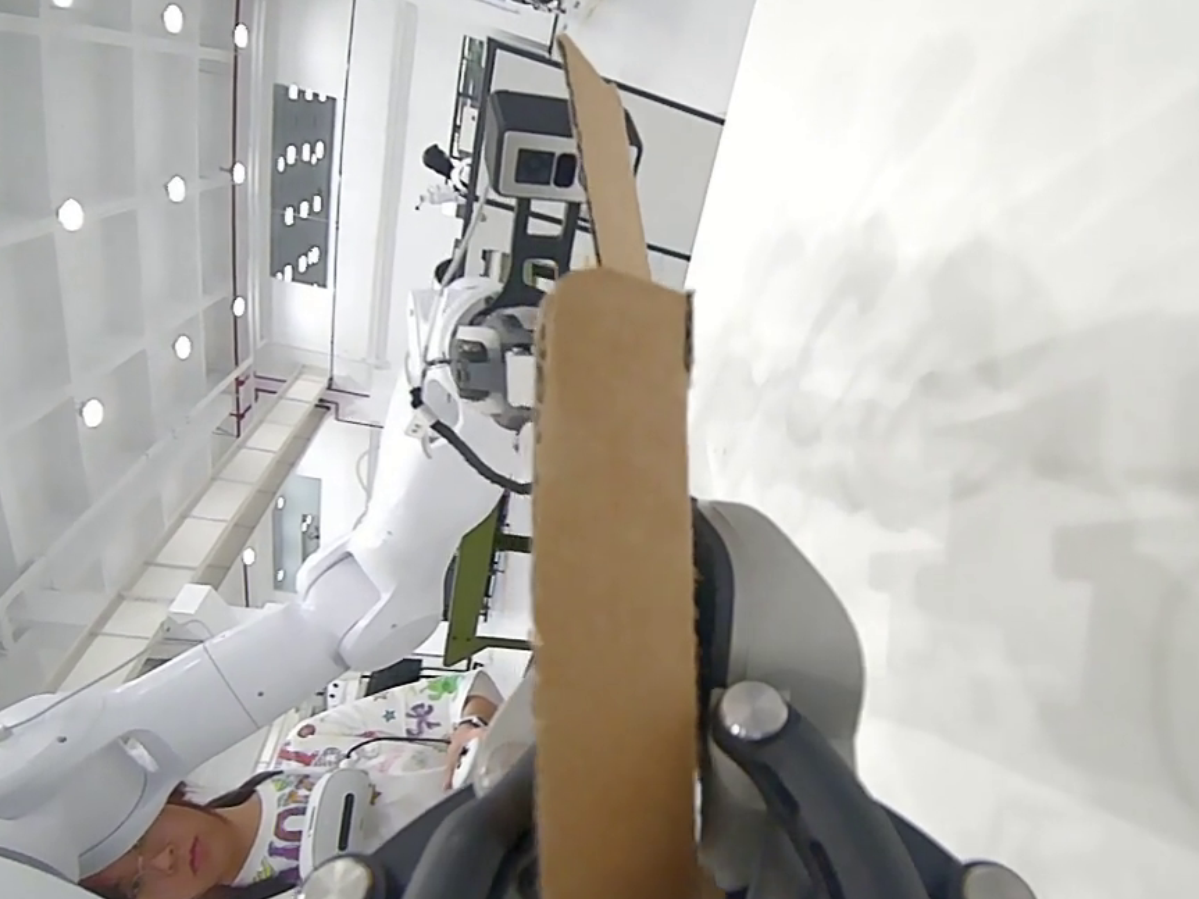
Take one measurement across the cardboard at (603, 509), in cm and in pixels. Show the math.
Physical span ≈ 1.9 cm
Endpoints: (534, 512), (689, 507)
Span in the image = √((689 - 534)² + (512 - 507)²) = 155 px
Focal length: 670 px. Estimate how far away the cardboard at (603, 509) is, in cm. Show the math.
Distance = focal length · physical span / span in the image = 670 · 1.9 / 155 = 8.2 cm
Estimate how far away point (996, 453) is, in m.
0.25
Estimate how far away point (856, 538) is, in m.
0.34
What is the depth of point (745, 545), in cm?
10.2
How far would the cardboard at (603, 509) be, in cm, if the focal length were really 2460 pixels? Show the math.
Distance = focal length · physical span / span in the image = 2460 · 1.9 / 155 = 30.2 cm
